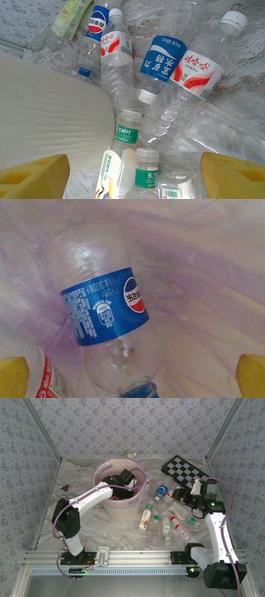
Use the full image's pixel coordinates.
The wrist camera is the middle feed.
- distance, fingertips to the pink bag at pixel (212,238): 17.5 centimetres
